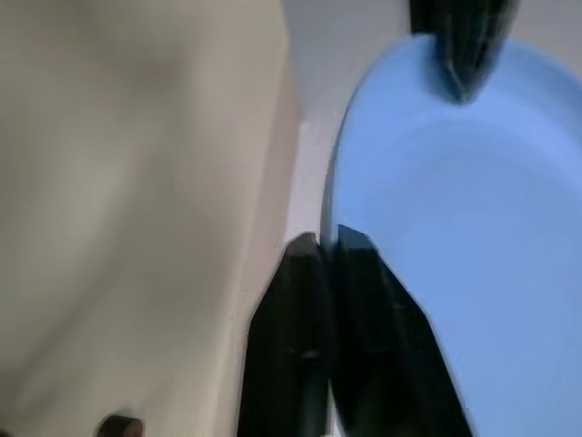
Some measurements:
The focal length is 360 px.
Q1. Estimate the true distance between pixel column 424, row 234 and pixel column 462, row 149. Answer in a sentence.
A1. I get 45 mm.

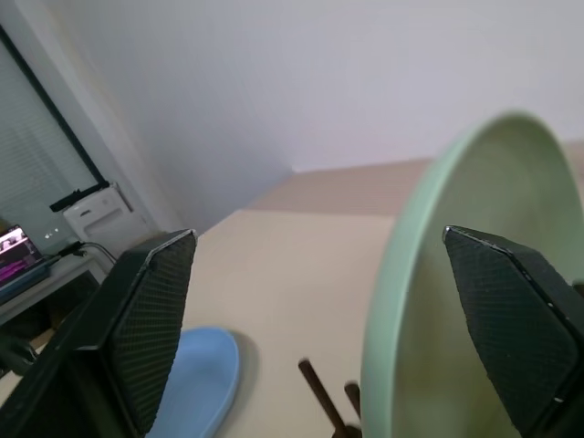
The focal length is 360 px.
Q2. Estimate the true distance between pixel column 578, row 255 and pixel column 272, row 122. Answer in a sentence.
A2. I get 795 mm.

